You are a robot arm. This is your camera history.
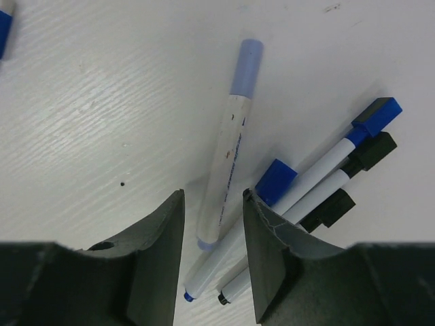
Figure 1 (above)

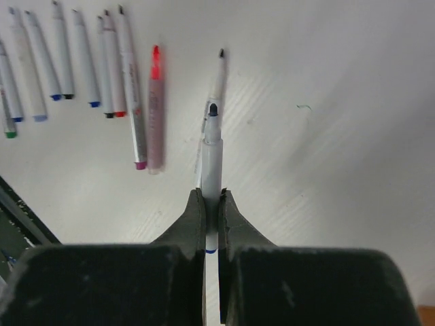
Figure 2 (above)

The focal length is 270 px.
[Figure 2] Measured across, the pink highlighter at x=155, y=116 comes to 13 millimeters.
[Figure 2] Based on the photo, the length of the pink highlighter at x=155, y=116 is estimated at 103 millimeters.
